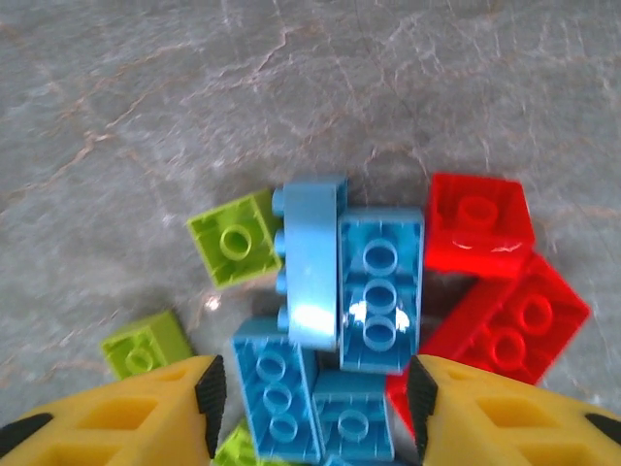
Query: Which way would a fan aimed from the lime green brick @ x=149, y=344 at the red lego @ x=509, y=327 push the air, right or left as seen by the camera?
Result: Right.
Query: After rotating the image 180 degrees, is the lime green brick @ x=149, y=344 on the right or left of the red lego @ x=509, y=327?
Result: Right.
